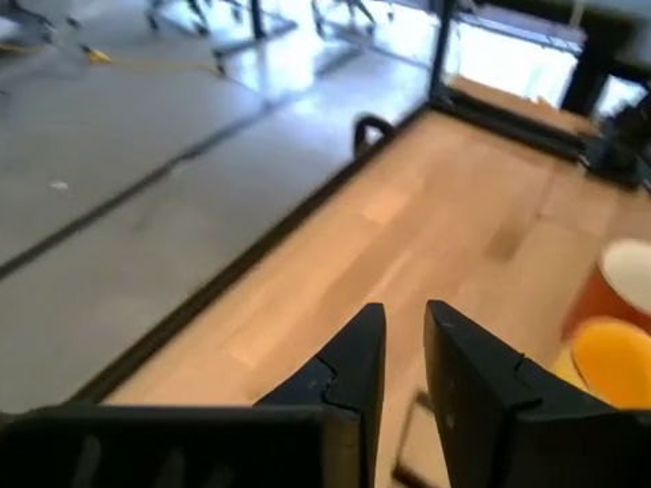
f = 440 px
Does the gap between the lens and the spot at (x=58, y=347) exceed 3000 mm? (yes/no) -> No.
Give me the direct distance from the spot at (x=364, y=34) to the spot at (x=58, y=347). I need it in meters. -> Close to 2.691 m.
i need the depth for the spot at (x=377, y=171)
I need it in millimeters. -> The spot at (x=377, y=171) sits about 740 mm away.
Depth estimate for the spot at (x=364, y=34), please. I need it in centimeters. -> Roughly 309.7 cm from the viewpoint.
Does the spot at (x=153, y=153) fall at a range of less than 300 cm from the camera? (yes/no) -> Yes.
